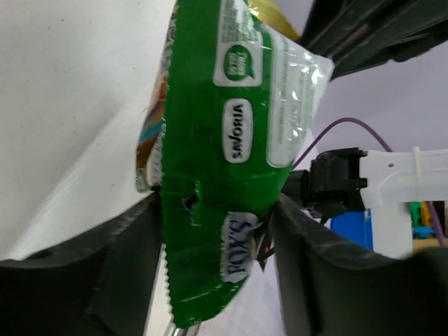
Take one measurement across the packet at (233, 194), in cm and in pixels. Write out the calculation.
Physical span ≈ 11.8 cm
Opposite edges: (220, 311), (255, 16)
Apparent span = √((255 - 220)² + (311 - 16)²) = 297 px
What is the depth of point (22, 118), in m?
0.194
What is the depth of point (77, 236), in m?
0.091
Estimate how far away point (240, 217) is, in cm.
11.9
